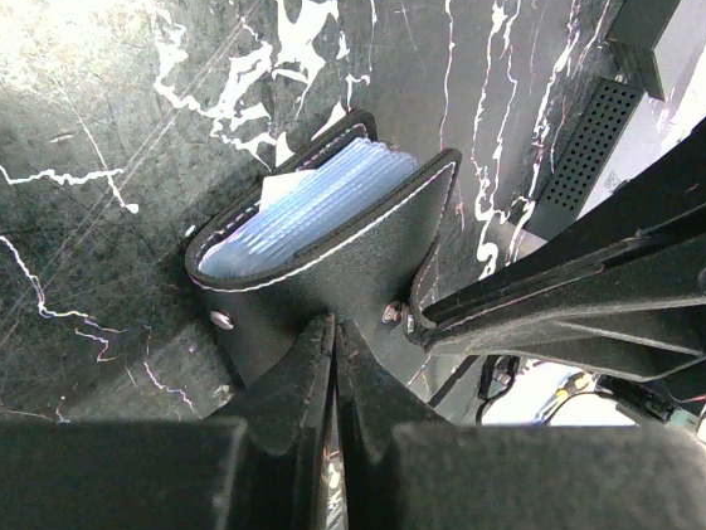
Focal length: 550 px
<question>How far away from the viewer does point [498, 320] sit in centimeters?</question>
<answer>Roughly 15.6 centimetres.</answer>
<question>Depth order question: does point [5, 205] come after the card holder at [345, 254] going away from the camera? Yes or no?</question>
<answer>no</answer>
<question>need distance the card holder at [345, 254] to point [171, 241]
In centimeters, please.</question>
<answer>It's about 4.2 centimetres.</answer>
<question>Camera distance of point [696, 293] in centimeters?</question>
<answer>About 13.0 centimetres.</answer>
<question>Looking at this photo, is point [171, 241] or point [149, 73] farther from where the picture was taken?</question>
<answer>The more distant is point [171, 241].</answer>
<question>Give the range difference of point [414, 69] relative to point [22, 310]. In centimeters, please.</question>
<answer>It's 6.4 centimetres deeper.</answer>
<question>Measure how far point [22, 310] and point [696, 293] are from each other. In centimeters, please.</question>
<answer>Roughly 14.9 centimetres in a straight line.</answer>
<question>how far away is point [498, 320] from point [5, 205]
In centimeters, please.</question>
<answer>Just about 12.3 centimetres.</answer>
